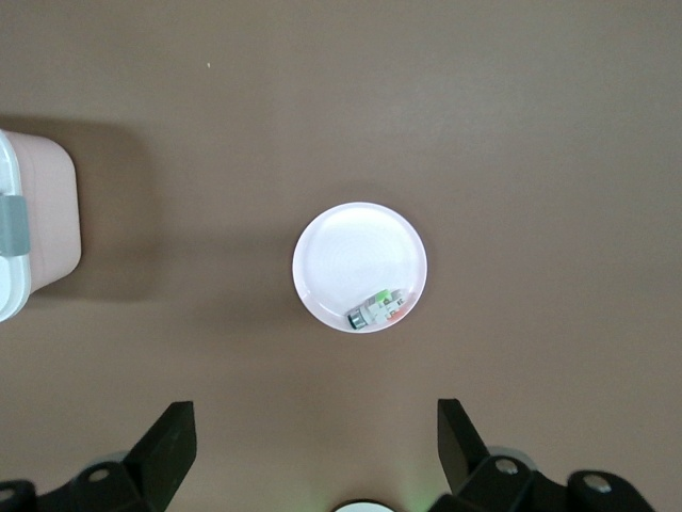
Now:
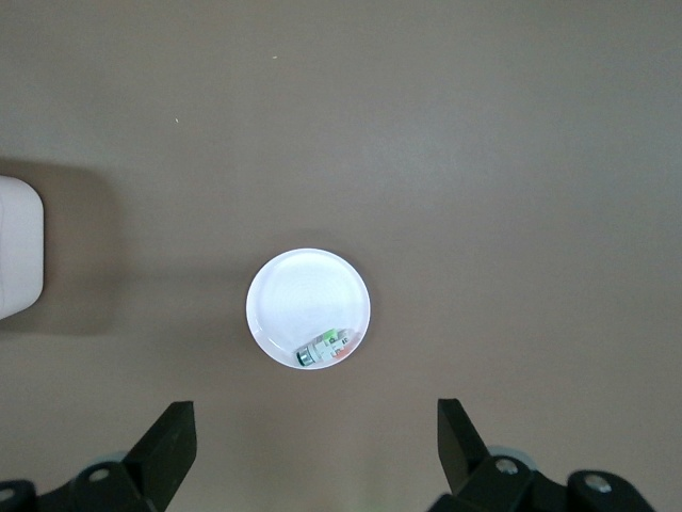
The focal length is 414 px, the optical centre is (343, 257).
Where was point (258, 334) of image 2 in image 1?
[306, 297]
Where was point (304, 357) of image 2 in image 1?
[356, 320]
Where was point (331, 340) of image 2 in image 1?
[386, 301]
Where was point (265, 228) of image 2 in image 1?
[310, 182]
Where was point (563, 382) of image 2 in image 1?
[639, 342]
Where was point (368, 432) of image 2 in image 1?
[424, 396]
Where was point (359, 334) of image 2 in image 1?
[414, 294]
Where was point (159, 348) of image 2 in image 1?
[203, 313]
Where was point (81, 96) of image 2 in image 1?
[104, 42]
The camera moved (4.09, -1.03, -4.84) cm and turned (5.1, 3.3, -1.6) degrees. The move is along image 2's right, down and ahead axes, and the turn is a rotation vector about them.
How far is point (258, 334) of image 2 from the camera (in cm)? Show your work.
Match in image 1: (306, 297)
Lens distortion: small
Without the rotation = (306, 297) rotated by (-5.1, -3.3, 1.6) degrees = (280, 334)
Shift in x = 280 − 258 = 22 px
Pixels from centre = 280 − 343 = -63 px
Depth = (focal length × move right − pixels from centre × move ahead) / shift = (414 × 4.09 − (-63) × (-4.84)) / 22 = (1693.26 − 304.92) / 22 = 1388.34 / 22 = 63.1 cm
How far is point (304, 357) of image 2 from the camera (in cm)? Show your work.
Match in image 1: (356, 320)
Lens distortion: small
Without the rotation = (356, 320) rotated by (-5.1, -3.3, 1.6) degrees = (330, 358)
Shift in x = 330 − 304 = 26 px
Pixels from centre = 330 − 343 = -13 px
Depth = (focal length × move right − pixels from centre × move ahead) / shift = (414 × 4.09 − (-13) × (-4.84)) / 26 = (1693.26 − 62.92) / 26 = 1630.34 / 26 = 62.7 cm
